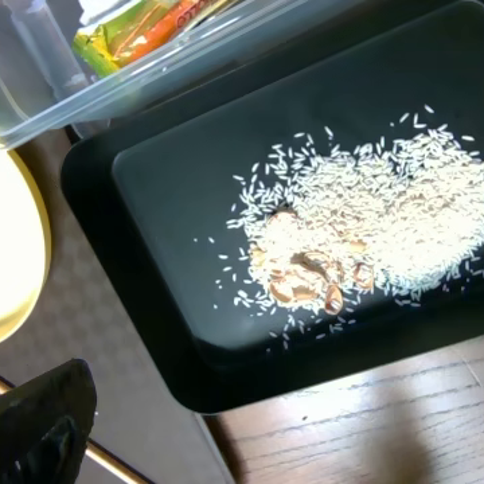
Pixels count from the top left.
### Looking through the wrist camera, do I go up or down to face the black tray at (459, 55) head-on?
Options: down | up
up

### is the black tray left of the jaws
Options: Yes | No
No

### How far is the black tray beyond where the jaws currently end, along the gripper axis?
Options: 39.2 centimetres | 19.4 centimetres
19.4 centimetres

